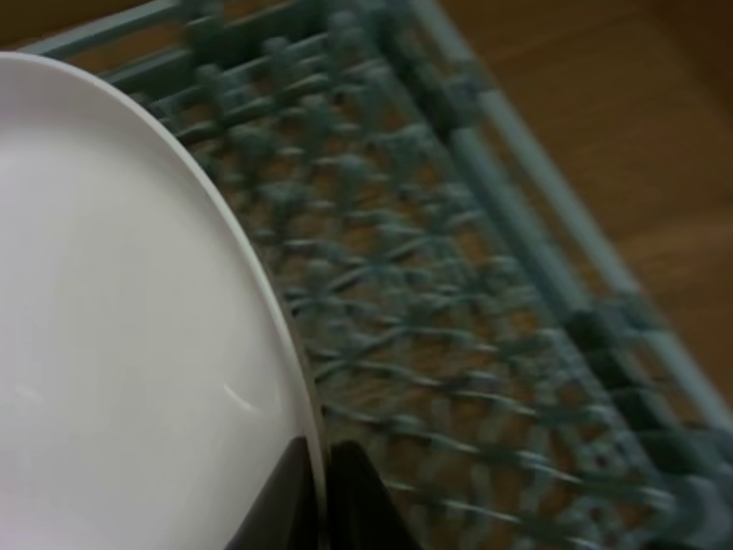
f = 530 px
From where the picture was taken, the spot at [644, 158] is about 48.3 centimetres away.
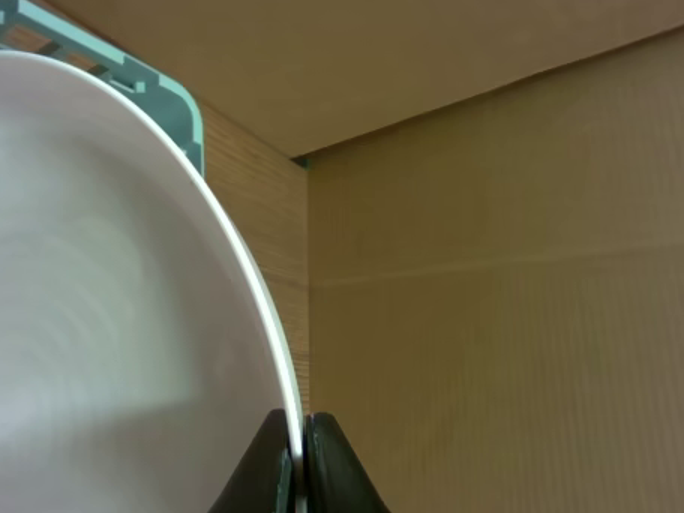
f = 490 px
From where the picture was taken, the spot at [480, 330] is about 48.6 centimetres away.
